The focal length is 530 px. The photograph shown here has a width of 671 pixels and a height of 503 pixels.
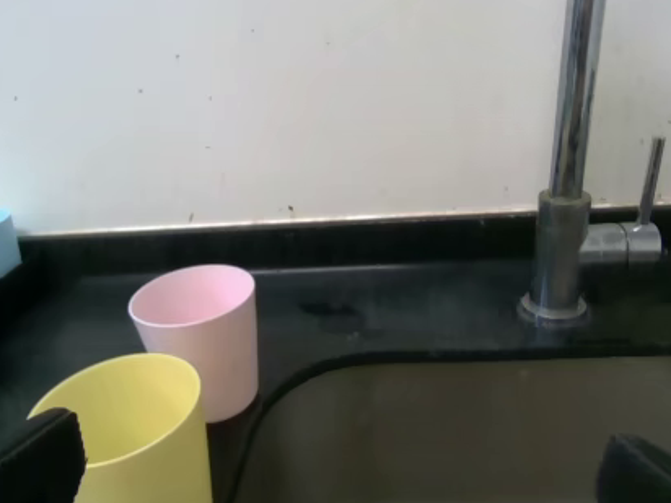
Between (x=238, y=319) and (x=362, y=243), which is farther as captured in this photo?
(x=362, y=243)

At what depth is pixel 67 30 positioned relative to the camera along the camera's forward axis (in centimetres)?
46.4

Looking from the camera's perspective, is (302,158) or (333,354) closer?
(333,354)

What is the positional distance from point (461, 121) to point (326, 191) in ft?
0.454

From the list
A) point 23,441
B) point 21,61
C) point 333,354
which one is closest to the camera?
point 23,441

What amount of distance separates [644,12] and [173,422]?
47.0cm

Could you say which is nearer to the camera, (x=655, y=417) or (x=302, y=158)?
(x=655, y=417)

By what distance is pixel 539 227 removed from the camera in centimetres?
39.8

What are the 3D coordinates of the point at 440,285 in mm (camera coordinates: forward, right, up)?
(461, 92, -30)

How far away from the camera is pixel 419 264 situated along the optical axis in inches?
19.71

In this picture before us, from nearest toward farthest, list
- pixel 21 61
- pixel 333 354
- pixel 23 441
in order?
pixel 23 441 → pixel 333 354 → pixel 21 61

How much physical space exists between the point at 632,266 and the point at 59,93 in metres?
0.508

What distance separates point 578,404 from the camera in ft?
1.170

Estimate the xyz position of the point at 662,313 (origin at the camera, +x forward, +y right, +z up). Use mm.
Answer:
(405, 253, -48)

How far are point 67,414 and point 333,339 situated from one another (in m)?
0.313

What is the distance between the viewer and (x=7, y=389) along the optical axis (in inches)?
14.97

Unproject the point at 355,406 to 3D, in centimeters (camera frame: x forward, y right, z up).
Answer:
(36.6, 1.4, -10.7)

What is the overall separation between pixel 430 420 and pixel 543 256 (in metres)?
0.151

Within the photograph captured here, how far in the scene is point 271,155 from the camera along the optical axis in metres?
0.497

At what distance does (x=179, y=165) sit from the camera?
1.657 ft

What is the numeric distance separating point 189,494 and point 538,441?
22.8 cm

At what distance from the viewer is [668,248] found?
0.489 metres

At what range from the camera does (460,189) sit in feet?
1.638
